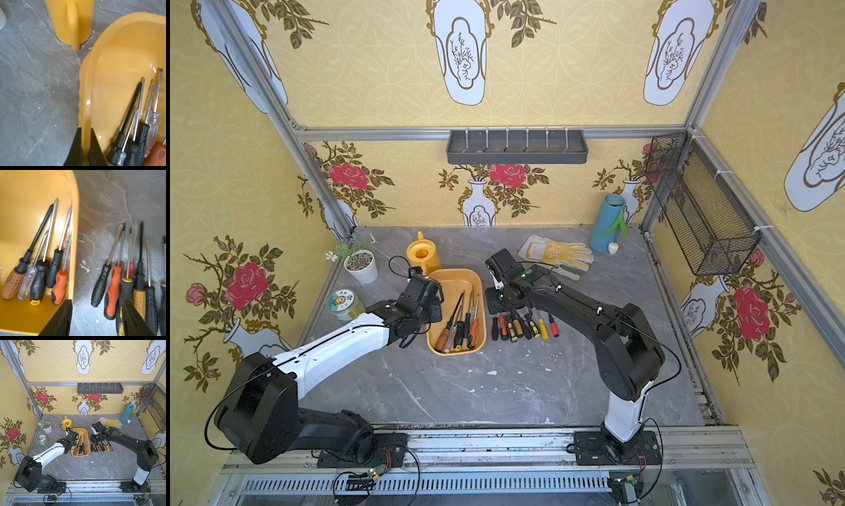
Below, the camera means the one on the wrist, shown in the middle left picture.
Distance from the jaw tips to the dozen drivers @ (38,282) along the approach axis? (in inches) Roughly 3.0 in
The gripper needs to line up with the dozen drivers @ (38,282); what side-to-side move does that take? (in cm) Left 9.7 cm
